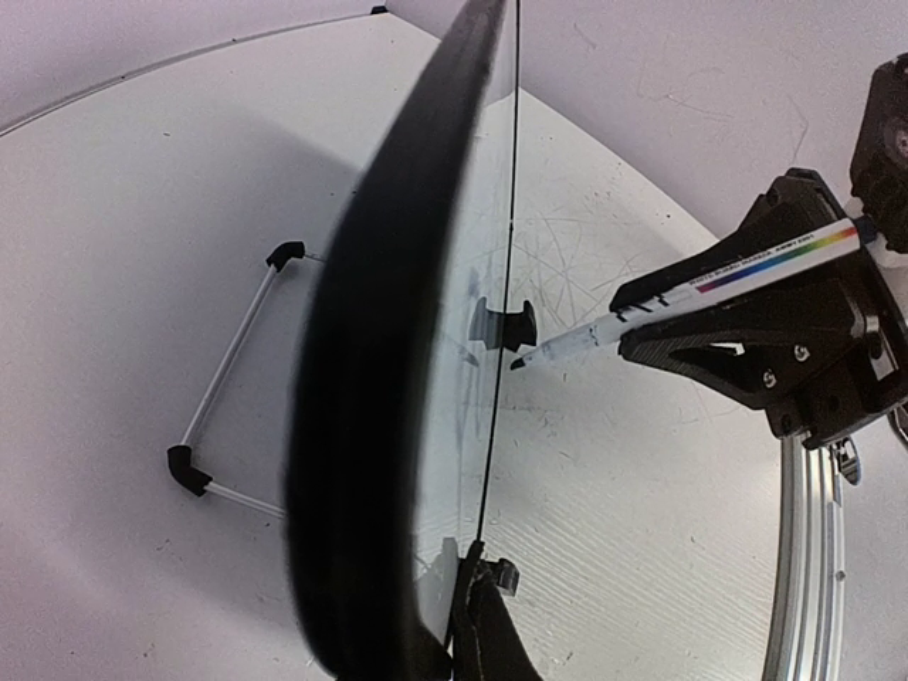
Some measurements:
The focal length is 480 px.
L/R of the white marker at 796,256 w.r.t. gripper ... Right
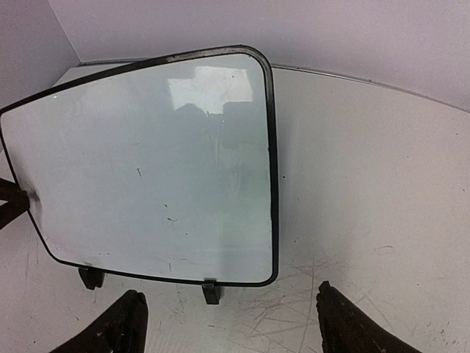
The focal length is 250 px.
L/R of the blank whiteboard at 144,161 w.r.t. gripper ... Left
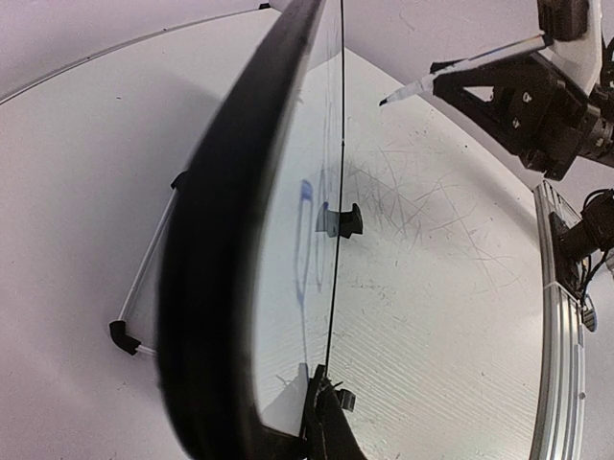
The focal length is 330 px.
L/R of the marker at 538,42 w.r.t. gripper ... Right
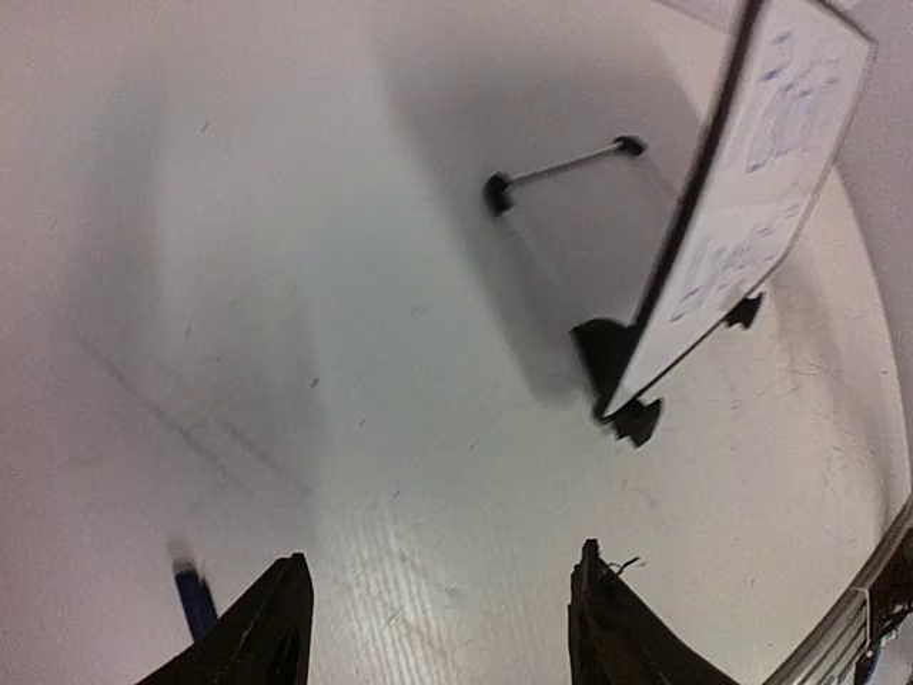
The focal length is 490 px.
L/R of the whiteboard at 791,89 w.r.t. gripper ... Right
